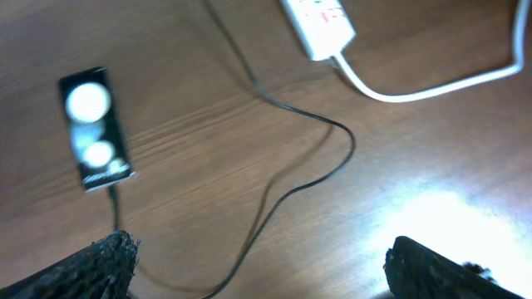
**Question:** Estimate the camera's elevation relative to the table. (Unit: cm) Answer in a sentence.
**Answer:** The camera is at 37.1 centimeters.

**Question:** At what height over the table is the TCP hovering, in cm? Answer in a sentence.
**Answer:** I'd estimate 27.3 centimeters.

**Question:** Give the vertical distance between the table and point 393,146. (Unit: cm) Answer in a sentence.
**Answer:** Its height is 0.0 centimeters.

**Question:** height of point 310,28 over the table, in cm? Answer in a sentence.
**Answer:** It's 2.8 centimeters up.

